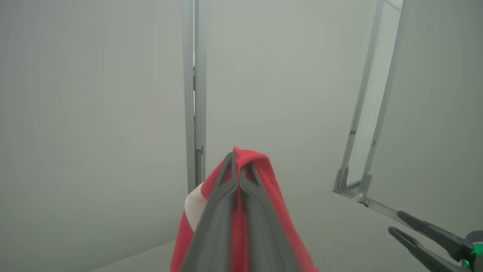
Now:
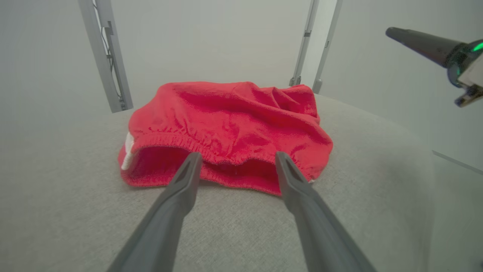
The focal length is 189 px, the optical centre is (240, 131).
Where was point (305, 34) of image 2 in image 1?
[351, 133]
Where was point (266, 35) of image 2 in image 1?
[316, 138]
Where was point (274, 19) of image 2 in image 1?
[323, 125]
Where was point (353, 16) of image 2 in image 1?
[398, 122]
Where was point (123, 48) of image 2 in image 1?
[206, 162]
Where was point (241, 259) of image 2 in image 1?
out of view
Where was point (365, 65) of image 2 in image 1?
[418, 168]
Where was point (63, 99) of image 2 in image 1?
[156, 203]
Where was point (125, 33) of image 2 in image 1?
[209, 152]
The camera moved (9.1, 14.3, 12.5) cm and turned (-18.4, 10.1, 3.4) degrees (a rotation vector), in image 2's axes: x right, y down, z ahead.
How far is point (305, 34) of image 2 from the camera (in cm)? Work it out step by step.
In image 1: (351, 133)
Lens distortion: small
Corrected for the turn = (351, 133) rotated by (18.4, -10.1, -3.4) degrees = (312, 67)
Parallax in y = 67 - 34 = 33 px
Pixels from centre = 67 - 131 = -64 px
Depth = (focal length * move down - pixels from centre * move ahead) / parallax = (189 * 14.3 - (-64) * 12.5) / 33 = (2702.7 - (-800)) / 33 = 3502.7 / 33 = 106.1 cm
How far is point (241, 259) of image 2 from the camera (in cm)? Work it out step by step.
In image 1: out of view, so can't triangulate
Depth by eye ≈ 14.2 cm
